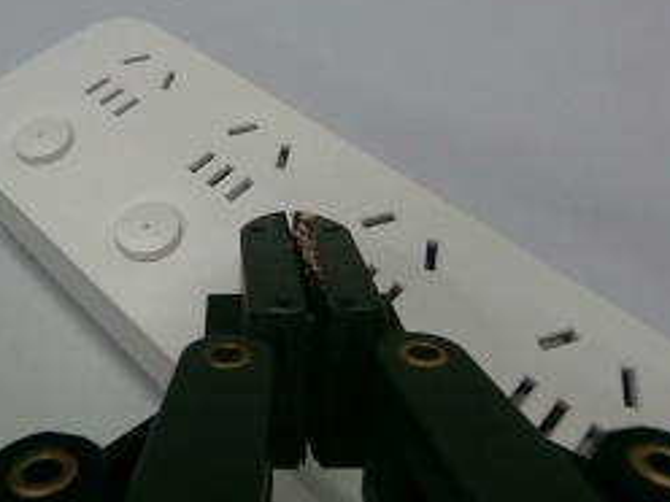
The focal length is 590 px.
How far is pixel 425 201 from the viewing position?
13.5 cm

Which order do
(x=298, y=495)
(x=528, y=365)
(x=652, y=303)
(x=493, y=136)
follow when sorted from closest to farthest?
(x=298, y=495)
(x=528, y=365)
(x=652, y=303)
(x=493, y=136)

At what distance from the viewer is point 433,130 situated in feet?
0.634

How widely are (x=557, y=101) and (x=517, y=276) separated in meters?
0.102

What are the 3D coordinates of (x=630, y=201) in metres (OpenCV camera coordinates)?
(0.082, -0.014, 0.181)

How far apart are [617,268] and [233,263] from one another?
4.10 inches

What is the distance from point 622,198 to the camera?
0.181 m

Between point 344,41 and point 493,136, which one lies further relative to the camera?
point 344,41

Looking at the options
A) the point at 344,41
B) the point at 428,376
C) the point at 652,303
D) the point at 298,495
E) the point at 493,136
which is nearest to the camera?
the point at 428,376

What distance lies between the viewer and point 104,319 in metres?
0.135

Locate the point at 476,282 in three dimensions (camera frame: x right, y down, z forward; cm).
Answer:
(2.8, 0.6, 12.4)

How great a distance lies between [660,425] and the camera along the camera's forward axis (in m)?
0.110

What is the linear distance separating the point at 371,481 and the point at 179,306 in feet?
0.185

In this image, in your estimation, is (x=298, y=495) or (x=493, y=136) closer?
(x=298, y=495)

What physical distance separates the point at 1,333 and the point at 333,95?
128mm

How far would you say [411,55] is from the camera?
215 mm

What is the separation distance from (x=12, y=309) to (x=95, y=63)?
0.238 feet

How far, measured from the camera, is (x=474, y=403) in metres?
0.066

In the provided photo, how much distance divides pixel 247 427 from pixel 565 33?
213mm

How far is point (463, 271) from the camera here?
0.410 ft

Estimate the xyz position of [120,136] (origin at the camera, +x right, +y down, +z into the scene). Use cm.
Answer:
(-5.4, -2.9, 14.2)

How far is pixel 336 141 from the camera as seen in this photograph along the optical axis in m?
0.144

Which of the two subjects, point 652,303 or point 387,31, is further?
point 387,31
